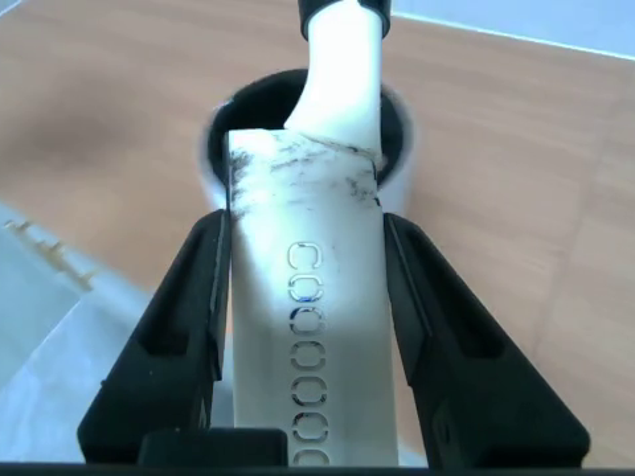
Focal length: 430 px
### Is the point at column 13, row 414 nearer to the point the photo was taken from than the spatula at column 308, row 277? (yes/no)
No

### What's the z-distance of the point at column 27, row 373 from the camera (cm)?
119.3 cm

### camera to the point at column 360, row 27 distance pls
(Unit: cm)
14.3 cm

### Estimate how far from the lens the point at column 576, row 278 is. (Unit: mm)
462 mm

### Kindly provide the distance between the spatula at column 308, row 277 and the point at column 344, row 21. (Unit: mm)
86 mm

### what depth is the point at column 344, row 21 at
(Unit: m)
0.142 m

